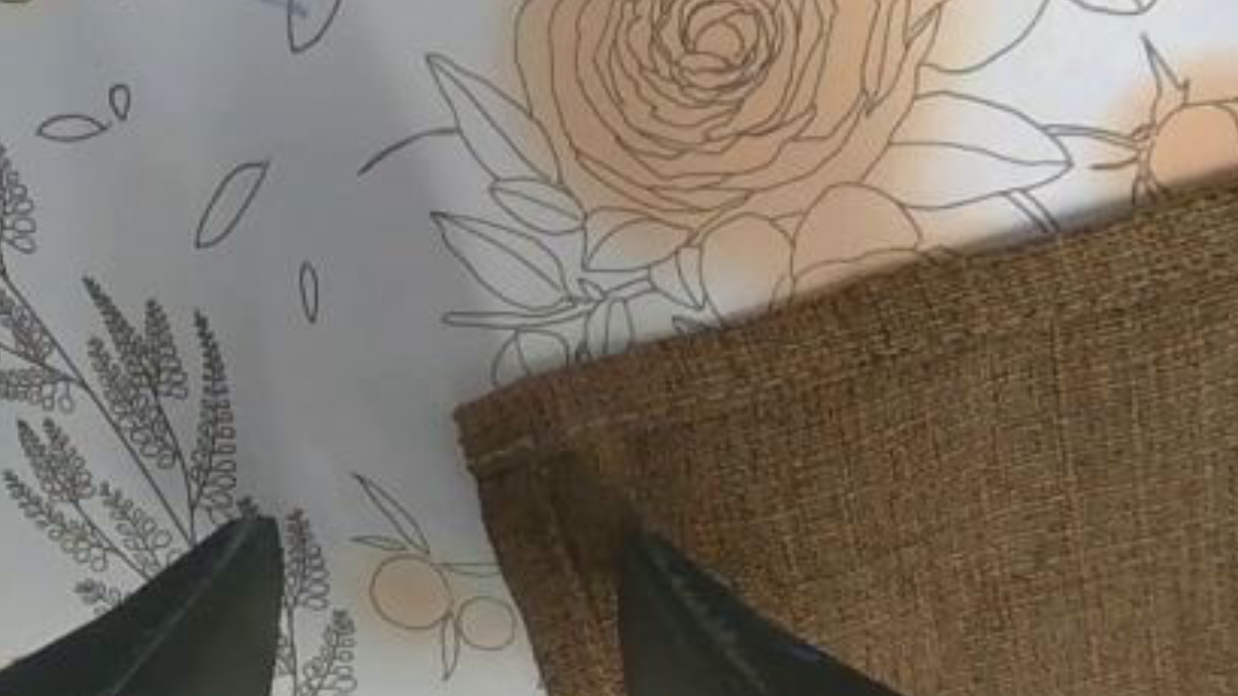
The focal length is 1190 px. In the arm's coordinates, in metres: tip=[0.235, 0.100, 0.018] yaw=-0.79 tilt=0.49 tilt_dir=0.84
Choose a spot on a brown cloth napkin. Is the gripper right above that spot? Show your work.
Brown cloth napkin: at (1100, 485)
Spot straight below the gripper: (444, 541)
Error right in the image ≈ 0.080 m
Error up in the image ≈ 0.012 m
Image right, in the arm's axes = (cos(yaw), sin(yaw)) = (cos(-0.79), sin(-0.79)) = (0.704, -0.710)
Image up, in the arm's axes = (-sin(yaw), cos(yaw)) = (0.710, 0.704)
Move = error right * image right + error up * image up = 0.080 * (0.704, -0.710) + 0.012 * (0.710, 0.704) = (0.065, -0.048) m
Goal = tip + move = (0.235, 0.100) + (0.065, -0.048) = (0.300, 0.052) m
Distance to move = sqrt(0.065^2 + (-0.048)^2) = 0.081 m
Lined up (within 0.02 m)? 0.081 >= 0.02, so no
